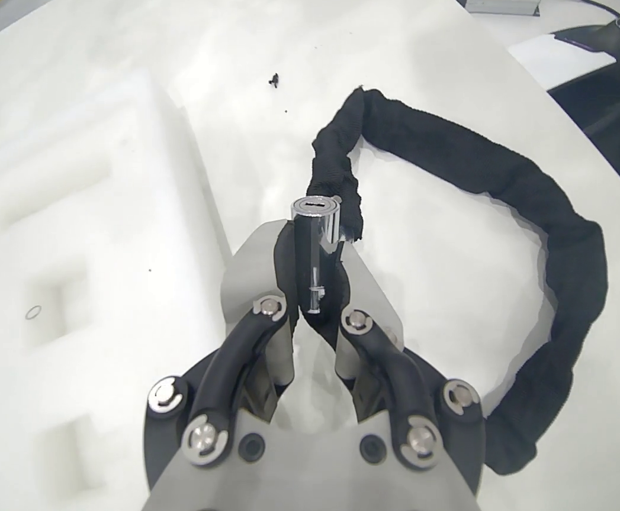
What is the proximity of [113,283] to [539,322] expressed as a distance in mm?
249

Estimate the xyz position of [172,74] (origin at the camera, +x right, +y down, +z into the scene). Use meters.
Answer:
(-0.132, -0.173, 0.261)

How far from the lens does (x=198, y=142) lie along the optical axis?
23.3cm

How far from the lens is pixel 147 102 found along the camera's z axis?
19.8 centimetres

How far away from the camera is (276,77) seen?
24.1 cm

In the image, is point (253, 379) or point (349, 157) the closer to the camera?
point (253, 379)

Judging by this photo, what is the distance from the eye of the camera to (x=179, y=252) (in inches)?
6.33

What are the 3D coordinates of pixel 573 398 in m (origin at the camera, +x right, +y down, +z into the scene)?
(0.143, 0.078, 0.142)

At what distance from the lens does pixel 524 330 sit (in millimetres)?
156

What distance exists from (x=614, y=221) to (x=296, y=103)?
240 mm

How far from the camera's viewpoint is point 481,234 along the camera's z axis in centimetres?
17.5

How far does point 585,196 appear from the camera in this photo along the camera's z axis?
172 mm

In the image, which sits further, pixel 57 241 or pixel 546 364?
pixel 57 241

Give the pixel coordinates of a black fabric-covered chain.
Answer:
[577, 255]

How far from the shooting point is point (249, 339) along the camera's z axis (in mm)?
79

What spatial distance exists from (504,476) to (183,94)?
1.173ft

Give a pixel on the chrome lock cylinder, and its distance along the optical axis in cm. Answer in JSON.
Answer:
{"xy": [314, 239], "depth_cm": 10.8}

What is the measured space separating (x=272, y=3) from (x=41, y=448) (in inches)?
15.85

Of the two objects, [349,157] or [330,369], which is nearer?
[330,369]
